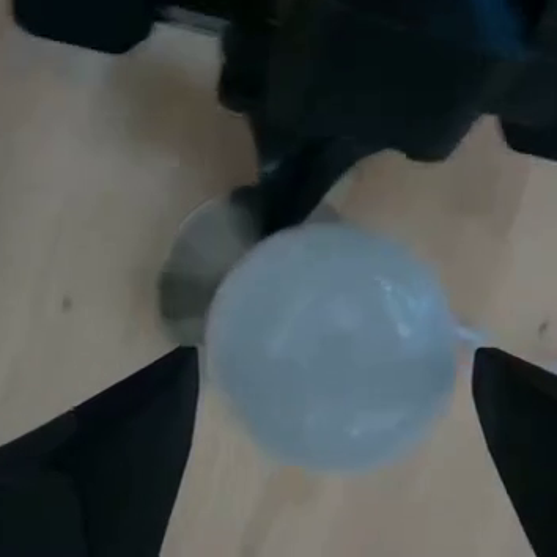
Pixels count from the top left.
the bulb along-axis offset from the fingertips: 14 mm
